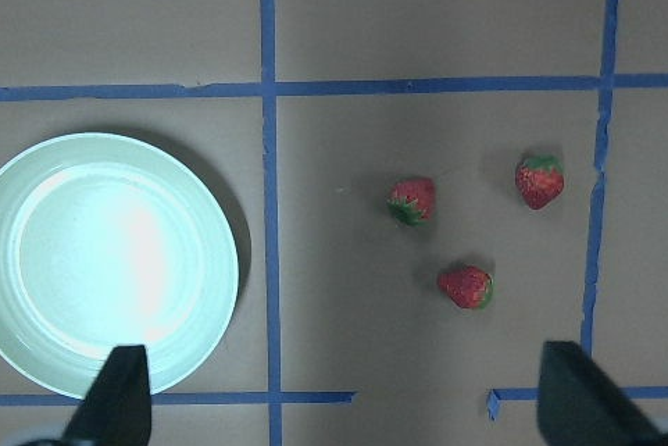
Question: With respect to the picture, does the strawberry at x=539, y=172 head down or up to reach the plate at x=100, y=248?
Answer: down

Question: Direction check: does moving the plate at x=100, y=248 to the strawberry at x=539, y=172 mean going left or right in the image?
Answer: right

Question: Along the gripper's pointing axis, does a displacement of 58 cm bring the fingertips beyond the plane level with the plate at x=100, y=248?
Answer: yes

